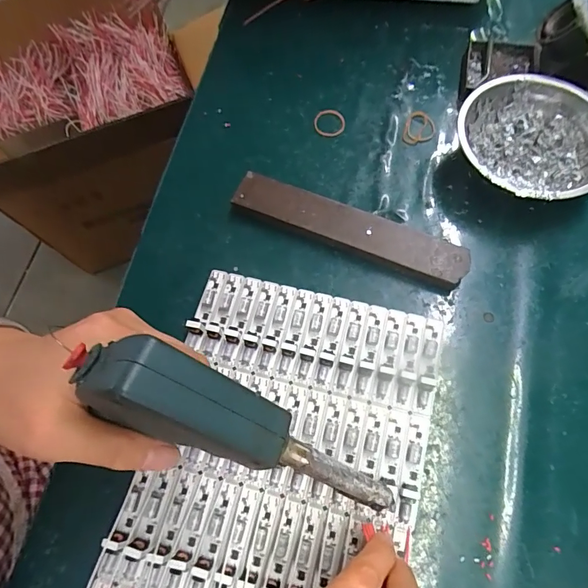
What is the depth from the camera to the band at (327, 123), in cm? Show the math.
Edge pixels: (313, 123), (345, 123)
True span parallel to the image plane ~ 3.1 cm
Span in pixels = 345 - 313 = 32 px
Focal length ~ 400 px
Depth = focal length * true span / span in pixels = 400 * 3.1 / 32 = 38.8 cm
